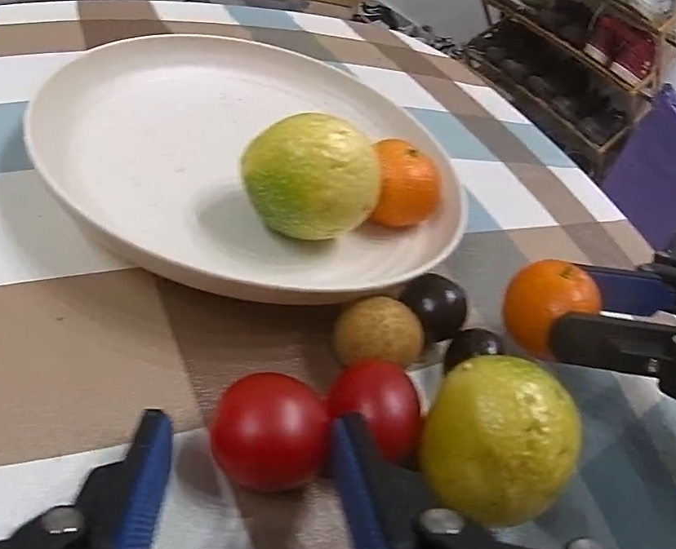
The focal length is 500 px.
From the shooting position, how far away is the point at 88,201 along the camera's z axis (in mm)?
173

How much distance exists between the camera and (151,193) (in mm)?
192

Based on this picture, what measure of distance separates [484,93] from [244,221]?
1.204 feet

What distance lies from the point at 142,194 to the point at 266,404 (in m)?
0.114

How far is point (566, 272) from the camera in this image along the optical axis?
0.178 m

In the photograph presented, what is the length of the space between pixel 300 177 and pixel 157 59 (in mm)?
146

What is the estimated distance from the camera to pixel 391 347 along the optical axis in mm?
154

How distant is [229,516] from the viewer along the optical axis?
0.394 ft

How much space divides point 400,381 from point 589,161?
5.250 feet

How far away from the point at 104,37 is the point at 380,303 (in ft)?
0.918

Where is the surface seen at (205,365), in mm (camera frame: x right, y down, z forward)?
(-41, 28, 150)

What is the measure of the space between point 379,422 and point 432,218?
0.124 m

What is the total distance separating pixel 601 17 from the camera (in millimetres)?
1279

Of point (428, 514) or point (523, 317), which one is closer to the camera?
point (428, 514)

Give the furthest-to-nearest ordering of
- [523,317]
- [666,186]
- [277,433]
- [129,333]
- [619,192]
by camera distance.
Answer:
[619,192] > [666,186] > [523,317] > [129,333] > [277,433]

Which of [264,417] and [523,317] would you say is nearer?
[264,417]

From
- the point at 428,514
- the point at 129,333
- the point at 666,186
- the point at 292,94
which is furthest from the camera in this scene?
the point at 666,186

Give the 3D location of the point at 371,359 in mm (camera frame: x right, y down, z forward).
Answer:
(10, 26, 151)

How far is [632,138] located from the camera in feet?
4.207

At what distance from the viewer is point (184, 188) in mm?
202

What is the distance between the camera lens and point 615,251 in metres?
0.333

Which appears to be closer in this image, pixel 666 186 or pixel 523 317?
pixel 523 317

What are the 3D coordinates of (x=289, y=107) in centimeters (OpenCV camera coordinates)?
(-2.6, -9.8, 28.2)
